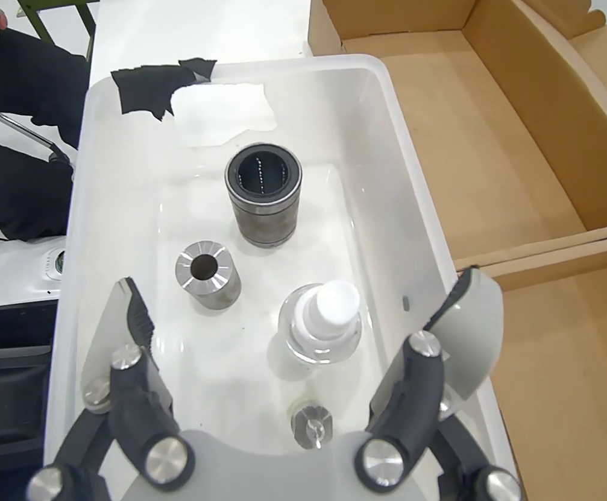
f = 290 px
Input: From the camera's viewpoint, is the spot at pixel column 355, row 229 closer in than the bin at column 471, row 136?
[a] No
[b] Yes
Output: b
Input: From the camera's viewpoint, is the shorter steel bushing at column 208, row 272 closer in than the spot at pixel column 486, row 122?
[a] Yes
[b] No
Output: a
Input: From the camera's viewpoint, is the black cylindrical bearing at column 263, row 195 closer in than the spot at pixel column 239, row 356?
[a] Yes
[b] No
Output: a
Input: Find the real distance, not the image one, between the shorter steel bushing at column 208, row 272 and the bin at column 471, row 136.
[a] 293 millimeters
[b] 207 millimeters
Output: a
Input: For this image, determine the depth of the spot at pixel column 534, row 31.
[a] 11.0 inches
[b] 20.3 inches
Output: a
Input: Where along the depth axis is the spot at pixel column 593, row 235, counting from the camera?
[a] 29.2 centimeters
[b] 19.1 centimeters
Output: b
